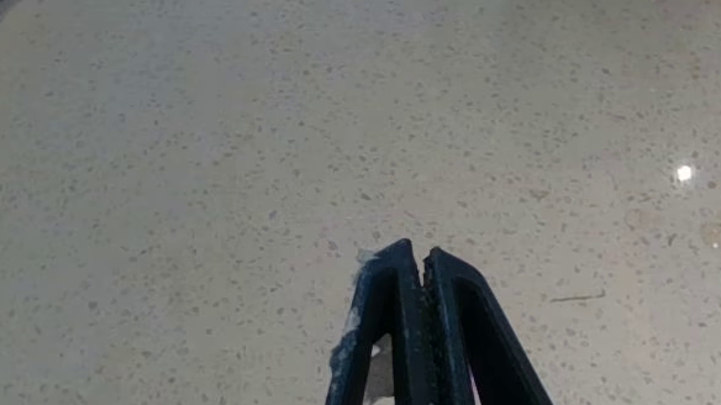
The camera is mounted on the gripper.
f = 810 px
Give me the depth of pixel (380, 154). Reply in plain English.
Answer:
Pixel (380, 154) lies at roughly 15.7 in from the camera.
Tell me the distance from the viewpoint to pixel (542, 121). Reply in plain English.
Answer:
The z-distance from the camera to pixel (542, 121) is 16.3 in.
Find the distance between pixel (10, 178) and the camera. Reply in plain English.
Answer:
Pixel (10, 178) lies at roughly 15.3 in from the camera.
